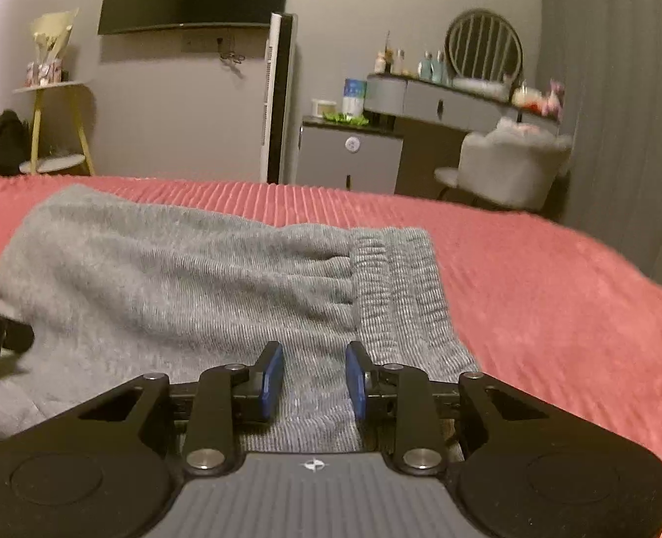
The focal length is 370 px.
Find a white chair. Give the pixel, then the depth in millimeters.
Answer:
(507, 167), 1253 millimeters

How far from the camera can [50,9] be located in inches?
52.22

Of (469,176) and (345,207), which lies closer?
(345,207)

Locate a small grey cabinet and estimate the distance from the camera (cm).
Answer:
(349, 157), 140.5 cm

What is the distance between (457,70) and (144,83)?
65.95 inches

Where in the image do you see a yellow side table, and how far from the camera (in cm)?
[56,128], 167.5 cm

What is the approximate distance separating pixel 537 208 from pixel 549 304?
1.321 meters

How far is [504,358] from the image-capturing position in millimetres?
256

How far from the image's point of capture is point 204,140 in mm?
1834

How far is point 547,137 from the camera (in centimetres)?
116.6

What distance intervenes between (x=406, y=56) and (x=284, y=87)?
2.155 feet

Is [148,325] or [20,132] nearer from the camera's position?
[148,325]

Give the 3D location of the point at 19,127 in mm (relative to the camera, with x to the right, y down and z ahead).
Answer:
(-1904, -876, 1549)

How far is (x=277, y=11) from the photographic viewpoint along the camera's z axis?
1.483 metres

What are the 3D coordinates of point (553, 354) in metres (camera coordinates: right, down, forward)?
(0.187, 0.072, 0.264)

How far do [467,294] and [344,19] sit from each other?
5.602ft

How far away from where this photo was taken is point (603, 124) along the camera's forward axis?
1165 mm

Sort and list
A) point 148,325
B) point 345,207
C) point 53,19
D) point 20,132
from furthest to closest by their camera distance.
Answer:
point 20,132 > point 53,19 > point 345,207 > point 148,325

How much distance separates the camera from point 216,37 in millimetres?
1593

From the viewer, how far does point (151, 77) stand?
1.653 meters
